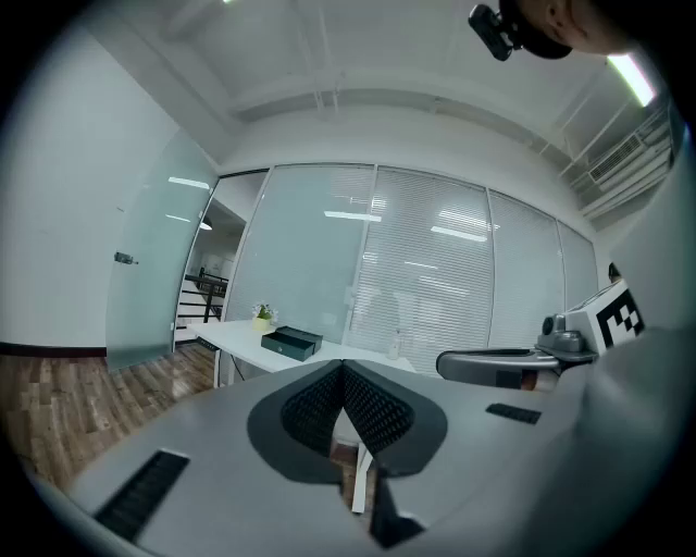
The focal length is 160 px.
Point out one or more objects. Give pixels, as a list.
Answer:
- box [291,344]

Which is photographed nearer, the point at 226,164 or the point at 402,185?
the point at 402,185

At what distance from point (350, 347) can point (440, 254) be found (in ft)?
3.300

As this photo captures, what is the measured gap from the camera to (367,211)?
1330mm

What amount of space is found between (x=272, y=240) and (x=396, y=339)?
1.309m

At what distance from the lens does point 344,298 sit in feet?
4.013

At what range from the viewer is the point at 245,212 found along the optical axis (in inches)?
101.94

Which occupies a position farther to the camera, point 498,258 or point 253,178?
point 253,178

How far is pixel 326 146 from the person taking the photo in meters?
1.522

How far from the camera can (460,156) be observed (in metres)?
1.325

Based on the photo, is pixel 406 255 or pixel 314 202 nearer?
pixel 406 255

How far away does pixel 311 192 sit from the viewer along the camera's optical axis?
1.442m

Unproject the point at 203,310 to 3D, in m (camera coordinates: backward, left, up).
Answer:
(-2.323, 2.538, -0.555)

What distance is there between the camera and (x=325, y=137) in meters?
1.556

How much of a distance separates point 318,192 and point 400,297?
1202 millimetres

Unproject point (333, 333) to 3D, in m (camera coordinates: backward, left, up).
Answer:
(-1.188, 0.108, -0.407)

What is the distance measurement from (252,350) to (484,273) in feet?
5.495

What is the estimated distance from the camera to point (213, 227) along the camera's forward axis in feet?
8.982
